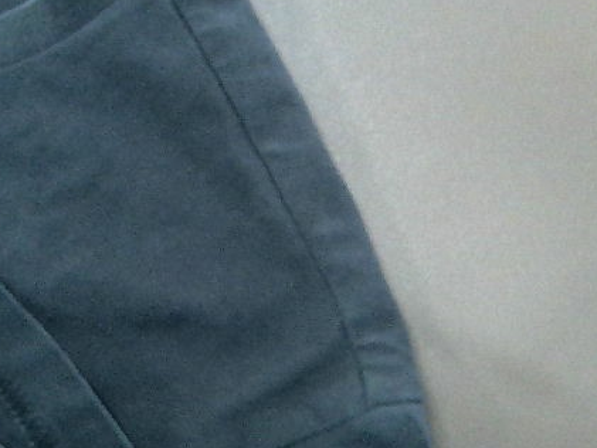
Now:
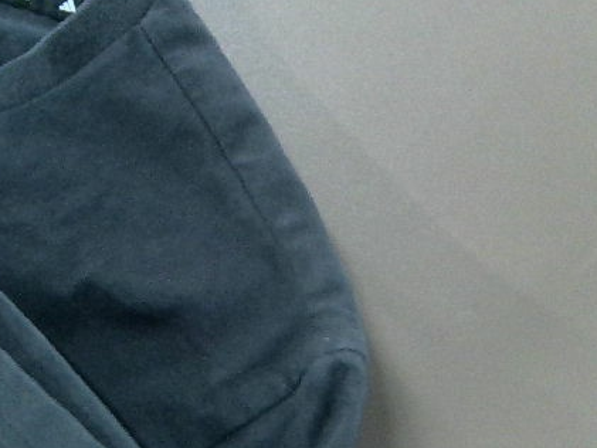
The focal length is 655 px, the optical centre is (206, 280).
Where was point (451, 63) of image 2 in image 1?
out of view
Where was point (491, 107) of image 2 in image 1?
out of view
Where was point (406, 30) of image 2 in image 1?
out of view
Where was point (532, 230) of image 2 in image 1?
out of view
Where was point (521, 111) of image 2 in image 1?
out of view
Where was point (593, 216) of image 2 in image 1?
out of view
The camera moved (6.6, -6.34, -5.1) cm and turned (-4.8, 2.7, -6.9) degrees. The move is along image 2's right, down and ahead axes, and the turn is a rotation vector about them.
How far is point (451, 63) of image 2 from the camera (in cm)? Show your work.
Match in image 1: out of view, so can't triangulate
Estimated depth ≈ 20.4 cm
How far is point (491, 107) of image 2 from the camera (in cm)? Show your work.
Match in image 1: out of view, so can't triangulate
Estimated depth ≈ 20.0 cm
